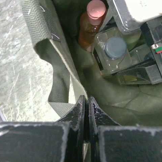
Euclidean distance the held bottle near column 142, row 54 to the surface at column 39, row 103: 334 mm
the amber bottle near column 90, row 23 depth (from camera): 240 mm
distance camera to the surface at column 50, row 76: 427 mm
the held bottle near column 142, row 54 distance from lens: 238 mm
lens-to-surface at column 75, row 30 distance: 351 mm
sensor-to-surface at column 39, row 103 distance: 429 mm
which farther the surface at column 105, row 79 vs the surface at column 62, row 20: The surface at column 105, row 79
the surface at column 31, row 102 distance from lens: 431 mm
